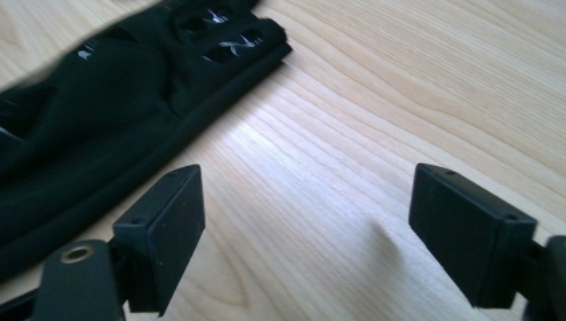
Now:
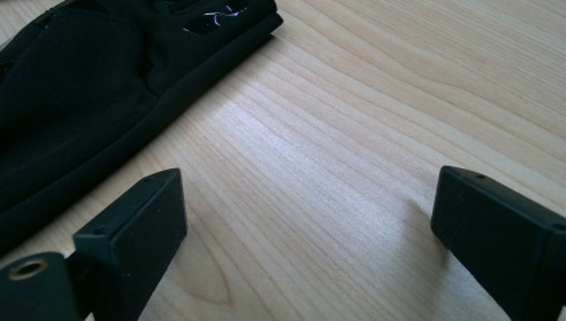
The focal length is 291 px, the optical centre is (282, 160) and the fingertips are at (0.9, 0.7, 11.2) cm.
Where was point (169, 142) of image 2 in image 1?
[189, 159]
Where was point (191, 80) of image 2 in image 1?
[210, 104]
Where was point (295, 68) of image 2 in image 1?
[303, 94]
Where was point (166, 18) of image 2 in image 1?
[188, 47]
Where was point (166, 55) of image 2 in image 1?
[187, 81]
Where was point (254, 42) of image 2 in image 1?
[266, 68]
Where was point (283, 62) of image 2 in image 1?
[292, 87]
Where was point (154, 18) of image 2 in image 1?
[177, 47]
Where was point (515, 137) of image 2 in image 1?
[500, 161]
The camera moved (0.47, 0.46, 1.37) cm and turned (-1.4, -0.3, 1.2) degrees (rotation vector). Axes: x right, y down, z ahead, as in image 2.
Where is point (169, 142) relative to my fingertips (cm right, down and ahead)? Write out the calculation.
Match in image 1: (189, 159)
Lens distortion: small
Corrected for the turn = (189, 159) rotated by (1.4, 0.3, -1.2) degrees = (191, 154)
Disparity in x = 191 - 169 = 22 px
Pixels from centre = 191 - 282 = -91 px
Depth = (focal length * move right - pixels from centre * move ahead) / disparity = (291 * 0.47 - (-91) * 1.37) / 22 = (136.77 - (-124.67)) / 22 = 261.44 / 22 = 11.9 cm
Right of the camera = (x - centre x) * depth / focal length = (169 - 282) * 11.9 / 291 = -4.6 cm
Down from the camera = (y - centre y) * depth / focal length = (142 - 160) * 11.9 / 291 = -0.7 cm
From the fingertips = (right, down, depth) - fingertips = (-4.6, -0.7, 11.9) - (0.9, 0.7, 11.2) = (-5.5, -1.4, 0.7) cm
Is that point where the fingertips would close? no
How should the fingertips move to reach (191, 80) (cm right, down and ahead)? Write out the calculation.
Match in image 1: (210, 104)
Lens distortion: small
Corrected for the turn = (210, 104) rotated by (1.4, 0.3, -1.2) degrees = (210, 98)
Disparity in x = 210 - 191 = 19 px
Pixels from centre = 210 - 282 = -72 px
Depth = (focal length * move right - pixels from centre * move ahead) / disparity = (291 * 0.47 - (-72) * 1.37) / 19 = (136.77 - (-98.64)) / 19 = 235.41 / 19 = 12.4 cm
Right of the camera = (x - centre x) * depth / focal length = (191 - 282) * 12.4 / 291 = -3.9 cm
Down from the camera = (y - centre y) * depth / focal length = (80 - 160) * 12.4 / 291 = -3.4 cm
From the fingertips = (right, down, depth) - fingertips = (-3.9, -3.4, 12.4) - (0.9, 0.7, 11.2) = (-4.8, -4.1, 1.2) cm
Is that point where the fingertips would close? no
